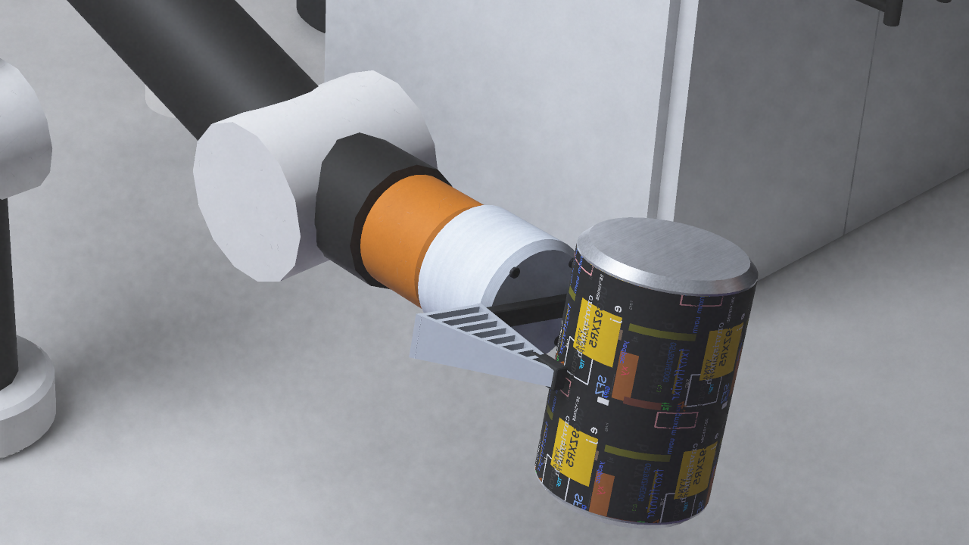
Query: Could you tell me how far apart the can at (645, 371) and pixel (84, 144) really are? [feet]
Result: Approximately 3 feet.
Query: What's the range from the camera to the can at (645, 371)? [feet]
Result: 3 feet.
Query: Tell me how far into the scene pixel (198, 360) sits, measured from the camera. [feet]
Result: Roughly 5 feet.
Query: Range to pixel (811, 38)? [feet]
Result: Estimated at 5 feet.
Query: What's the depth to pixel (399, 539)? [feet]
Result: Pixel (399, 539) sits about 4 feet away.
Query: which one is more distant pixel (84, 144) or pixel (8, 450)
Result: Looks like pixel (84, 144).
